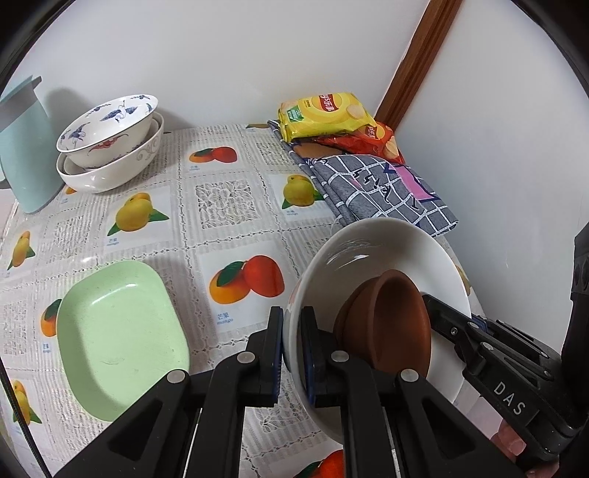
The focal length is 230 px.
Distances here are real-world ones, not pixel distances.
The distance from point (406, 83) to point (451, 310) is 0.64 metres.
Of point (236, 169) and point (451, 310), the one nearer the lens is point (451, 310).
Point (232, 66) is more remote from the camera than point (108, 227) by 0.09 metres.
